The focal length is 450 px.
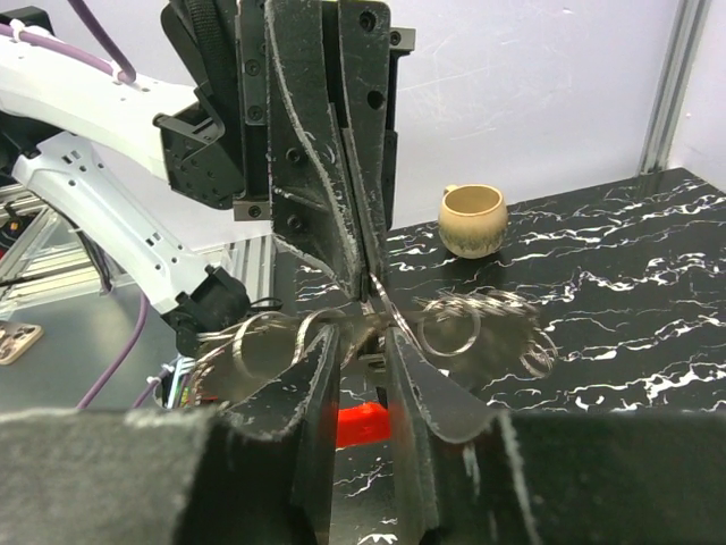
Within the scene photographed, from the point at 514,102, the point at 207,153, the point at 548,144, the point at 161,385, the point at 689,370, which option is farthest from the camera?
the point at 548,144

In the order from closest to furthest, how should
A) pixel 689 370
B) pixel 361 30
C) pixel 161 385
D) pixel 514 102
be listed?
pixel 361 30, pixel 689 370, pixel 161 385, pixel 514 102

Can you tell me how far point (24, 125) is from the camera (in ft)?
1.258

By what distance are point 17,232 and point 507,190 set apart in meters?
1.137

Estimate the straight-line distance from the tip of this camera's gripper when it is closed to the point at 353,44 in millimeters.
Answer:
114

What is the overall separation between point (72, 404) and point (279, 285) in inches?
12.71

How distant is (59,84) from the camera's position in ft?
1.076

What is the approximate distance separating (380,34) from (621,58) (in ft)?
2.328

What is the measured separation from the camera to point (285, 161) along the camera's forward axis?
19.2cm

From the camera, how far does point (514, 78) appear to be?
0.703m

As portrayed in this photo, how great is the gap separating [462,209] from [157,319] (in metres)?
0.502

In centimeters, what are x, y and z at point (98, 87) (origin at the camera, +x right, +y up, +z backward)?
(-20.0, 14.0, -32.6)

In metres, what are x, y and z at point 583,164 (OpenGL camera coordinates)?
(0.401, 0.210, -0.818)

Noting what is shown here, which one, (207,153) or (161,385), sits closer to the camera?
(207,153)

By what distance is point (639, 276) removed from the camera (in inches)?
23.45

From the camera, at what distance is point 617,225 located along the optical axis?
26.98 inches

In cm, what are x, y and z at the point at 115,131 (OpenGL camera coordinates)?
(-18.8, 10.9, -32.8)

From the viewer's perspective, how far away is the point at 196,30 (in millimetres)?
239

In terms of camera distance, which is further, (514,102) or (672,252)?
(514,102)

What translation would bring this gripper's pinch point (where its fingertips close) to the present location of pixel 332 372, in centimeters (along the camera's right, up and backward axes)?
(-0.7, -0.5, 3.4)

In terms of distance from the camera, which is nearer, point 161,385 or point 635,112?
point 161,385

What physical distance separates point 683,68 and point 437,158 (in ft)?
1.360

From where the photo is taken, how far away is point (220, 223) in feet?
2.623

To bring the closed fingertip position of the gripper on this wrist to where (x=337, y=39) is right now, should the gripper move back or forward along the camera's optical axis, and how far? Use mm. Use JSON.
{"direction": "forward", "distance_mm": 28}

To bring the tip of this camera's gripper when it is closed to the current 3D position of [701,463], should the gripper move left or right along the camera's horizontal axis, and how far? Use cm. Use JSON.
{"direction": "right", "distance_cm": 2.6}

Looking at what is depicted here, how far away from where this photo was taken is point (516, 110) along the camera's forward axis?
736mm

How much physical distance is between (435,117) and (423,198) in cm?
14.8
